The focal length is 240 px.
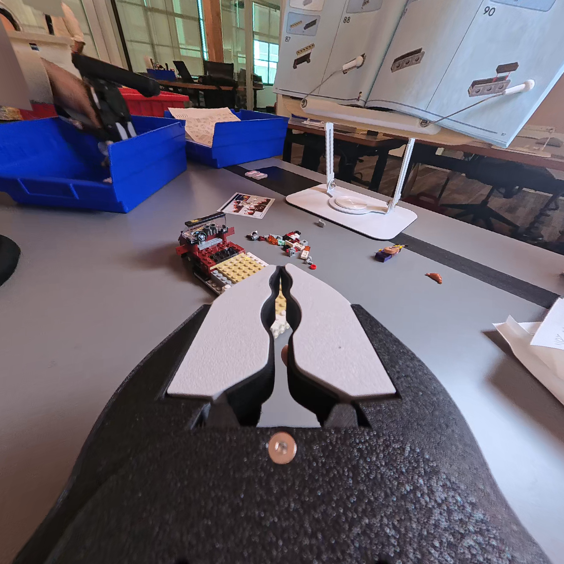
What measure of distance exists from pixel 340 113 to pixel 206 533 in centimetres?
43.4

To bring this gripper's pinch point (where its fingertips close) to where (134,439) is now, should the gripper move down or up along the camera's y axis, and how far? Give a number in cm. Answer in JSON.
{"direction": "down", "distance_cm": 4.4}

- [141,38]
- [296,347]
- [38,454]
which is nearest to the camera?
[296,347]

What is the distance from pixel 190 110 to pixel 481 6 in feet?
2.204

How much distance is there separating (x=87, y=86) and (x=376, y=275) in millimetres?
574

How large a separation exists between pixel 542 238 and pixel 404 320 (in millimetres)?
2869

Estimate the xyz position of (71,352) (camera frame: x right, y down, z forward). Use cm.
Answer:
(-17.5, 5.9, 19.7)

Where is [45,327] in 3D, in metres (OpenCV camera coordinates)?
(-0.213, 0.041, 0.213)

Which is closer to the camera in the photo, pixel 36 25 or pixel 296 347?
pixel 296 347

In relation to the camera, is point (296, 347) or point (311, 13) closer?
point (296, 347)

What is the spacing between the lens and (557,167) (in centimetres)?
100.7

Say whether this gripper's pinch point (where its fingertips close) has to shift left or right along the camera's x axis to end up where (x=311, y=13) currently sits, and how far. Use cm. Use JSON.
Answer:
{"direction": "right", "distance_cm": 4.4}

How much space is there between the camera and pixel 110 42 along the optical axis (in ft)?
15.779

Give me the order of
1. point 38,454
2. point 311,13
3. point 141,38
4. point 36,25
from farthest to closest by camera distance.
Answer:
point 141,38
point 36,25
point 311,13
point 38,454

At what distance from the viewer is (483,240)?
0.403m

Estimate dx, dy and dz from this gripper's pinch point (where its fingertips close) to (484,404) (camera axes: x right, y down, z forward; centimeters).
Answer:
(16.0, 10.5, 4.3)

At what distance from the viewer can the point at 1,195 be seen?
1.342 feet

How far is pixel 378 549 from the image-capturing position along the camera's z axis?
0.038 meters

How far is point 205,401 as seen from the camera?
2.46 inches

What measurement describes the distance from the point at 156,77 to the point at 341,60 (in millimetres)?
3936

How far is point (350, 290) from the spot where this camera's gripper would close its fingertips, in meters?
0.160

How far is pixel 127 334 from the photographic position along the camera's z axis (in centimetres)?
21.4

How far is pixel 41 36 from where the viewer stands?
0.908 metres

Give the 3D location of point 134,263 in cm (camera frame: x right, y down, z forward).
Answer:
(-18.2, -2.3, 29.3)

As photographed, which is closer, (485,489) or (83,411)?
(485,489)

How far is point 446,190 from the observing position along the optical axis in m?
3.042

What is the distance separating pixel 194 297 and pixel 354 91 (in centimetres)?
35.8
